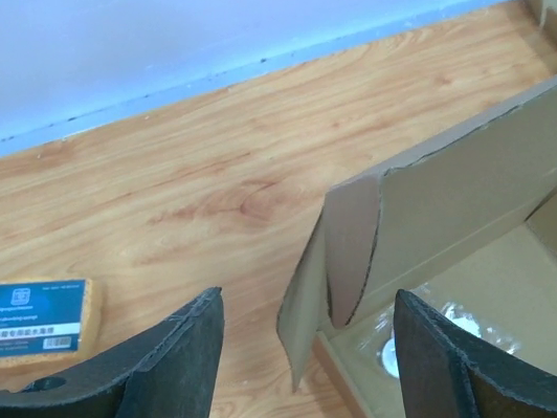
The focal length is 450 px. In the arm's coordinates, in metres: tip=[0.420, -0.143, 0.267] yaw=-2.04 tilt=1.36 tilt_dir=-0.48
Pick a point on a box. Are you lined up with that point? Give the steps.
Box: pixel (468, 179)
Where the gripper would land, going straight down: (298, 405)
Gap right in the image: about 0.089 m
Gap up in the image: about 0.094 m
Image right, in the arm's axes = (cos(yaw), sin(yaw)) = (cos(-2.04), sin(-2.04)) = (-0.452, -0.892)
Image up, in the arm's axes = (-sin(yaw), cos(yaw)) = (0.892, -0.452)
Move = gap right * image right + gap up * image up = 0.089 * (-0.452, -0.892) + 0.094 * (0.892, -0.452) = (0.044, -0.122) m
Goal = tip + move = (0.420, -0.143) + (0.044, -0.122) = (0.464, -0.265) m
Length of the move = sqrt(0.044^2 + (-0.122)^2) = 0.130 m
Lined up (within 0.02 m)? 0.130 >= 0.02, so no
